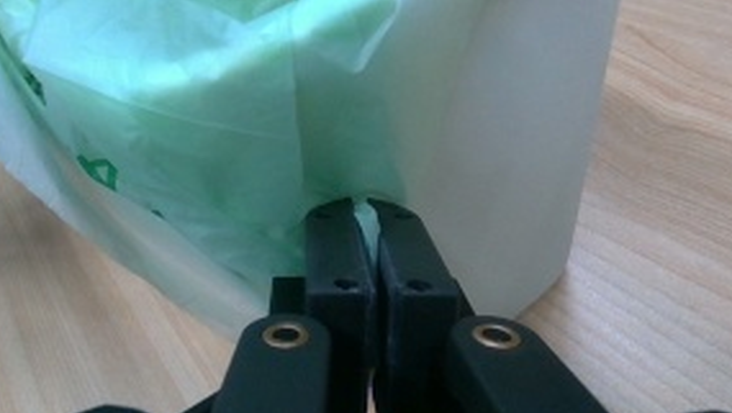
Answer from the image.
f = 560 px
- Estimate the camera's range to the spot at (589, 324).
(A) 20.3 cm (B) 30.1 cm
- A
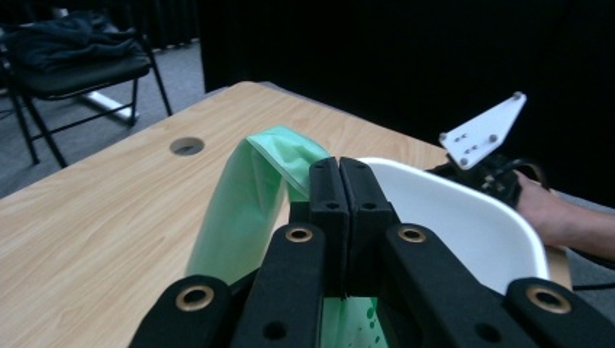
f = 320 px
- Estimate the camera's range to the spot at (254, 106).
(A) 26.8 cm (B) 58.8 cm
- B
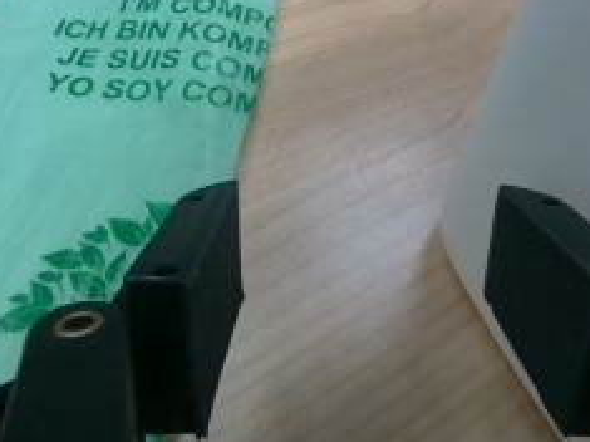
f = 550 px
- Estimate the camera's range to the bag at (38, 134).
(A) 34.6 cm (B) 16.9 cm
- B
